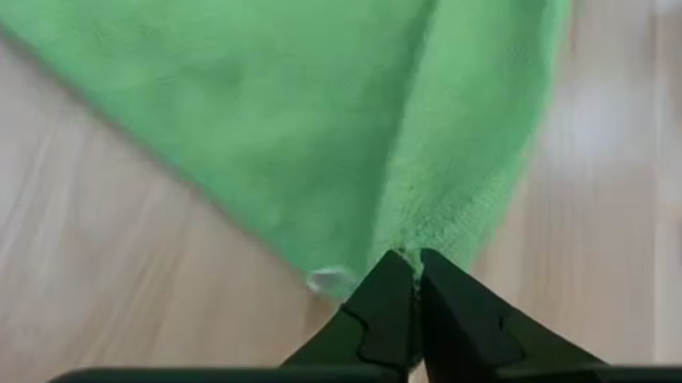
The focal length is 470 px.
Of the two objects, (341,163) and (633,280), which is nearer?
(341,163)

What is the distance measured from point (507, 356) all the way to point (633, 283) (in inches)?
8.55

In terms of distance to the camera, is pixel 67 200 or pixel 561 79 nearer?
pixel 67 200

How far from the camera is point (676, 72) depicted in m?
0.279

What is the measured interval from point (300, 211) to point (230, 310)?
41mm

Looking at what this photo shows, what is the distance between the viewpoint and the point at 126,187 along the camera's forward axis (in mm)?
151

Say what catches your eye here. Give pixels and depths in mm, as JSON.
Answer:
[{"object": "small white tag", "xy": [328, 280], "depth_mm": 169}]

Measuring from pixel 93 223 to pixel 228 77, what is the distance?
2.53 inches

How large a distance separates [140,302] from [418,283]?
0.094m

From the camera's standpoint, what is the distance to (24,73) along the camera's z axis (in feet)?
0.478

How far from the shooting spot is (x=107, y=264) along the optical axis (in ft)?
0.476

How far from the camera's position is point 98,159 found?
149mm

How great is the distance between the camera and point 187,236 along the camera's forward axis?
15.5 cm

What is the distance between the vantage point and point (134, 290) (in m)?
0.146

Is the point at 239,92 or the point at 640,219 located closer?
the point at 239,92

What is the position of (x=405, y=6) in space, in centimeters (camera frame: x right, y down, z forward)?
(2.8, -8.0, 20.1)

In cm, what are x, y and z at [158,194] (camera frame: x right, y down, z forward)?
(-5.8, 0.1, 15.4)

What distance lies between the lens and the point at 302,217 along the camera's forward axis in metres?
0.169
